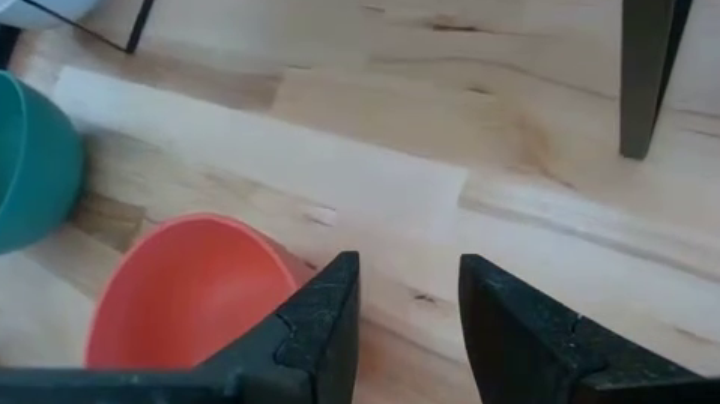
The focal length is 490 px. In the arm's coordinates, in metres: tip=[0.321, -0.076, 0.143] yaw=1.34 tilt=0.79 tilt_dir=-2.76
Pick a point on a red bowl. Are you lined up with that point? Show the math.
Red bowl: at (206, 277)
Spot straight below the gripper: (412, 274)
Gap right in the picture ≈ -0.185 m
Gap up in the picture ≈ 0.015 m
Picture right, in the arm's axes = (cos(yaw), sin(yaw)) = (cos(1.34), sin(1.34)) = (0.229, 0.973)
Picture up, in the arm's axes = (-sin(yaw), cos(yaw)) = (-0.973, 0.229)
Move = gap right · picture right + gap up · picture up = -0.185 · (0.229, 0.973) + 0.015 · (-0.973, 0.229) = (-0.057, -0.177) m
Target = tip + move = (0.321, -0.076) + (-0.057, -0.177) = (0.264, -0.253) m
Length of the move = √((-0.057)² + (-0.177)²) = 0.186 m
Lined up (within 0.02 m)? 0.186 ≥ 0.02, so no
